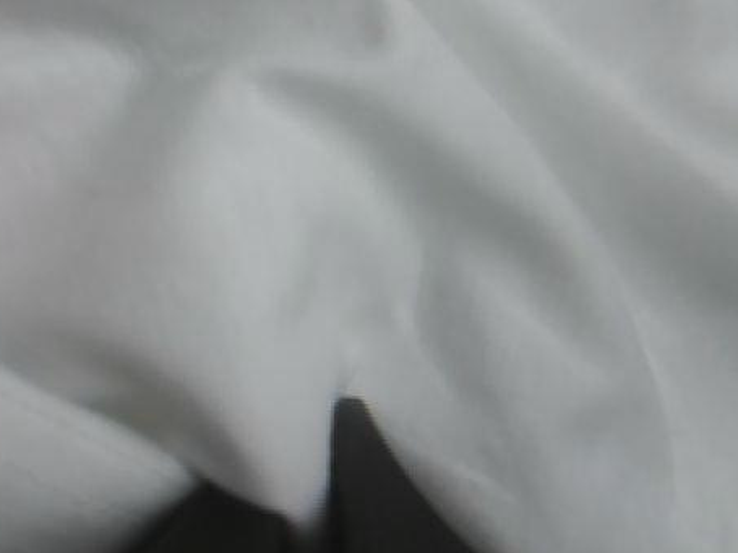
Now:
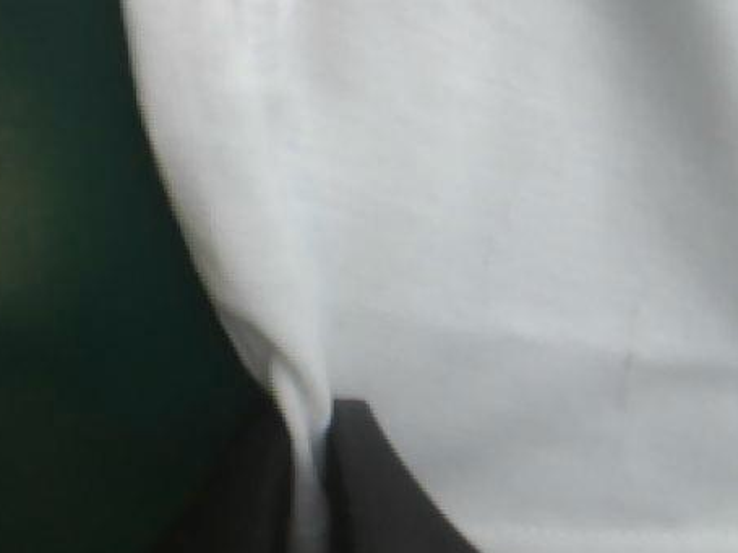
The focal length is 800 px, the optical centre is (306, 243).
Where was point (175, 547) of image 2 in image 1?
on the gripper
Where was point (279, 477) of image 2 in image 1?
on the gripper
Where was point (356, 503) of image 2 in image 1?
on the gripper
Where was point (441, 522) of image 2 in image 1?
on the gripper
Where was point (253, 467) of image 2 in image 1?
on the gripper
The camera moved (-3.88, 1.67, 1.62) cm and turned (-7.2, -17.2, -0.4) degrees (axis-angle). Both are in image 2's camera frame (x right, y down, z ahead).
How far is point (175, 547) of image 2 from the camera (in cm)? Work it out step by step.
In image 1: it moves with the camera, so can't triangulate
Estimated depth ≈ 7.8 cm
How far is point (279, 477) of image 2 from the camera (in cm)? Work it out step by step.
In image 1: it moves with the camera, so can't triangulate
Estimated depth ≈ 9.3 cm
